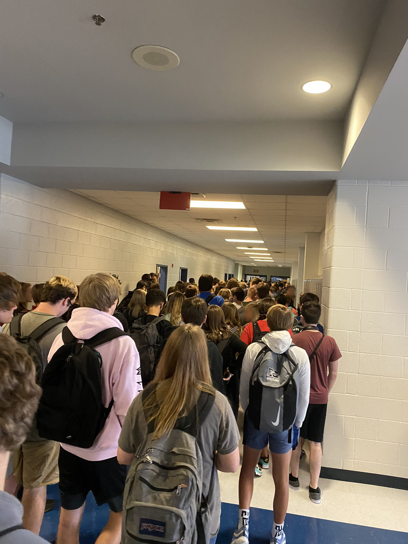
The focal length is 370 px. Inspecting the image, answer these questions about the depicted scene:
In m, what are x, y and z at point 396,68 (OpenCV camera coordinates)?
(0.74, -0.79, 1.41)

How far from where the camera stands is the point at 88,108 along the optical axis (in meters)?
2.96

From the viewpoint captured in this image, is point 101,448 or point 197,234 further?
point 197,234

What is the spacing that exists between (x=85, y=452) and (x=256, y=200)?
4.19 metres

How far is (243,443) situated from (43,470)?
1199mm

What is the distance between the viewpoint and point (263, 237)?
991cm

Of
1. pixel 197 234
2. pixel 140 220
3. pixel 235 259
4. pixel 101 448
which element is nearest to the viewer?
pixel 101 448

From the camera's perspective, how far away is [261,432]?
230cm

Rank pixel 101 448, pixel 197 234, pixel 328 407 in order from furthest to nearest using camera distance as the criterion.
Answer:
pixel 197 234, pixel 328 407, pixel 101 448

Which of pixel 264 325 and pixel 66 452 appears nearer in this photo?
pixel 66 452

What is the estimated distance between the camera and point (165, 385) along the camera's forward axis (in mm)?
1434

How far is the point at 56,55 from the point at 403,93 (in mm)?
1933

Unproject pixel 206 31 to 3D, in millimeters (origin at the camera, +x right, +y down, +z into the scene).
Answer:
(12, -1234, 1877)

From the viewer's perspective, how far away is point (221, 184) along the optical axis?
148 inches

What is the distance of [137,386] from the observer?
1932 millimetres

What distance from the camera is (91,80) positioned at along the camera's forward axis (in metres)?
2.48

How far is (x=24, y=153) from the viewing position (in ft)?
11.3

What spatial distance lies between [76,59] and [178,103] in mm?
814

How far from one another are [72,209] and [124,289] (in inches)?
106

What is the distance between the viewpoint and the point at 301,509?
2.76 metres

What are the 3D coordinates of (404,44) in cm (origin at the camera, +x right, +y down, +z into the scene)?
(69, -79, 126)

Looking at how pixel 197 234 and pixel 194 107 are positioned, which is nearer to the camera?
pixel 194 107

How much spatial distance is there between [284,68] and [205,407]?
1.97 m
